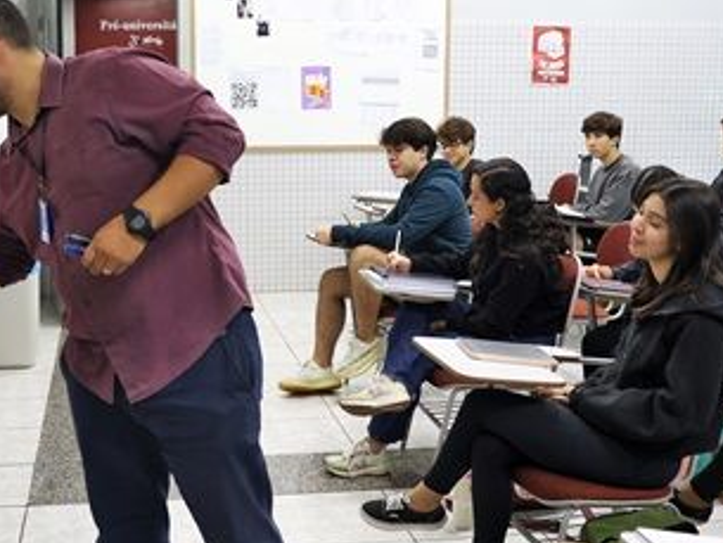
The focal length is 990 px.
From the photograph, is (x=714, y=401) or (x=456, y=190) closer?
(x=714, y=401)

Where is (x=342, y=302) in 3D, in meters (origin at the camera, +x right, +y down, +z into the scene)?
(-0.09, 0.14, 4.49)

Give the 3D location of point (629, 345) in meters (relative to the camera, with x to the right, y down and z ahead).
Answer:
(0.65, 0.18, 2.49)

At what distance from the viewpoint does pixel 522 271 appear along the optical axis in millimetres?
3200

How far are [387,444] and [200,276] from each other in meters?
1.99

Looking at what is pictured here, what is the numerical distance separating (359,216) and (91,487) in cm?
483

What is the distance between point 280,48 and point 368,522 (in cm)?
404

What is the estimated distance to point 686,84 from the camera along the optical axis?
23.4ft

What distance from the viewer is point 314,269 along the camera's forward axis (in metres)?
6.79

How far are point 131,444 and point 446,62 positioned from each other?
517 cm

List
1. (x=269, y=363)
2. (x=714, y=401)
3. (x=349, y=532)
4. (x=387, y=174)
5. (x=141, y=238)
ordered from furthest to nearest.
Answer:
(x=387, y=174), (x=269, y=363), (x=349, y=532), (x=714, y=401), (x=141, y=238)

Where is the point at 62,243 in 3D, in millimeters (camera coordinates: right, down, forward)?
(-548, -52, 1780)

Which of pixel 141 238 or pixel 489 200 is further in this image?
pixel 489 200

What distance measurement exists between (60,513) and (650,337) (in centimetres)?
190

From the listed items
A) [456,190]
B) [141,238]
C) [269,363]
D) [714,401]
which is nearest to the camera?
[141,238]

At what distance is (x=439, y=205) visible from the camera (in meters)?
4.00

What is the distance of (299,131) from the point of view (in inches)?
259

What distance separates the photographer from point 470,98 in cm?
683

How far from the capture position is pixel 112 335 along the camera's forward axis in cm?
179

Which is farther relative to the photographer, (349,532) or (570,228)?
(570,228)

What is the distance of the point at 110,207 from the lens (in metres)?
1.76

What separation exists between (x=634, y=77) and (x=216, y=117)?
229 inches

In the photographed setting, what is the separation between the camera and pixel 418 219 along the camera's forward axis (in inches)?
157
